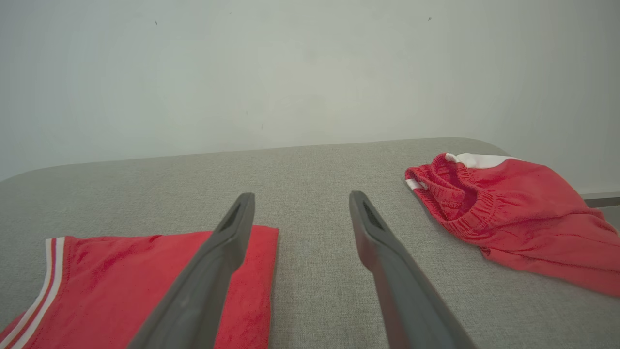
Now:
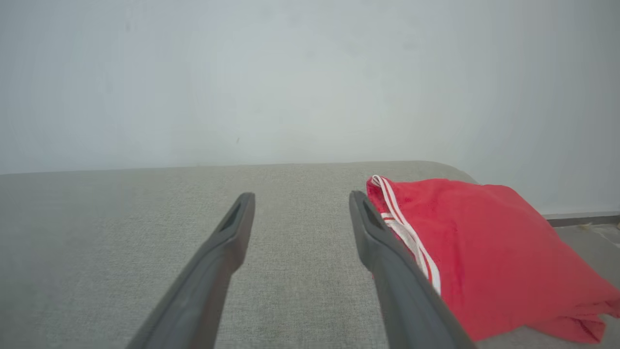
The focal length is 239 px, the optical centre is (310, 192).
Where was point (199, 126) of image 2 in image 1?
[226, 114]
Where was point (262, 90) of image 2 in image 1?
[285, 74]
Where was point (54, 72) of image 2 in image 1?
[91, 69]
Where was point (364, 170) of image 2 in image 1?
[391, 147]
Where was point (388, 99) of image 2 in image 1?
[413, 76]
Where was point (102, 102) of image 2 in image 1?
[136, 96]
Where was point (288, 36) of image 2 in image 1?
[309, 18]
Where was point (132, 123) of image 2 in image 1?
[164, 114]
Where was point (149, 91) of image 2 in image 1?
[179, 82]
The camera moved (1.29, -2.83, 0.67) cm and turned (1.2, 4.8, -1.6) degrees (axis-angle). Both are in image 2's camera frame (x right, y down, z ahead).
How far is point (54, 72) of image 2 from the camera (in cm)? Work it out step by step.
Match in image 1: (91, 69)
Lens distortion: too large to triangulate
Depth ~ 47.6 cm
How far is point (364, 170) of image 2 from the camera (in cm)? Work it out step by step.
Match in image 1: (391, 147)
Lens distortion: small
With the camera's turn undone = (391, 147) rotated by (-1.2, -4.8, 1.6) degrees = (370, 155)
Parallax in y = 155 - 170 = -15 px
Pixels from centre = 155 - 192 = -37 px
Depth = (focal length * move down - pixels from centre * move ahead) / parallax = (239 * (-2.83) - (-37) * 0.67) / (-15) = (-676.37 - (-24.79)) / (-15) = -651.58 / (-15) = 43.4 cm
